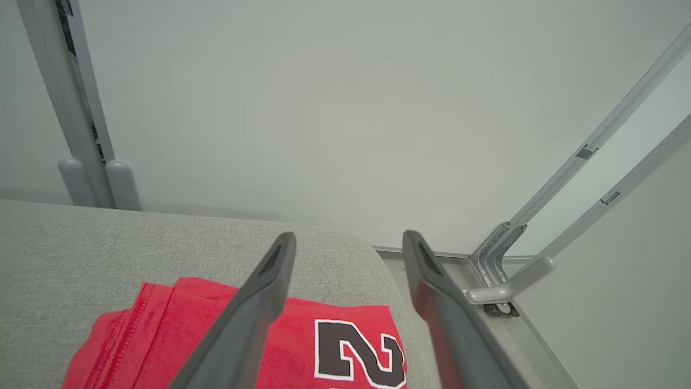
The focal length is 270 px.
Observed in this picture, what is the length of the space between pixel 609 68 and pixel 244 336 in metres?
0.678

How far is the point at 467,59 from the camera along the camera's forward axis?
0.395 meters

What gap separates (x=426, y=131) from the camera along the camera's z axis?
1.501ft

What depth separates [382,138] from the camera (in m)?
0.445

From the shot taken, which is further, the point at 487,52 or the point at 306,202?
the point at 306,202

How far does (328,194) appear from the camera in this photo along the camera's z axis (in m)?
0.509

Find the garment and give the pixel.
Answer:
(345, 335)

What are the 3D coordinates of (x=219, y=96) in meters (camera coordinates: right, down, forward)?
(-0.174, -0.165, 0.366)

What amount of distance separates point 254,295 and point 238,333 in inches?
0.47

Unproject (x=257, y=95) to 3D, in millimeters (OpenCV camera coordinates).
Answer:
(-122, -168, 369)

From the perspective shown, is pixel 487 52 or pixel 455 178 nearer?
pixel 487 52

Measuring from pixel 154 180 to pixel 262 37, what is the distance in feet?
1.001

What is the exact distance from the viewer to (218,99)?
1.208 ft

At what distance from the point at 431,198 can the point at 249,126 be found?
380mm

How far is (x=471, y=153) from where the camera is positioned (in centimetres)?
50.8

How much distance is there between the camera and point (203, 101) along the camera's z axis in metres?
0.370

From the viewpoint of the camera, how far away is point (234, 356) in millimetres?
60

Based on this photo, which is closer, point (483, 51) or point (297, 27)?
point (297, 27)
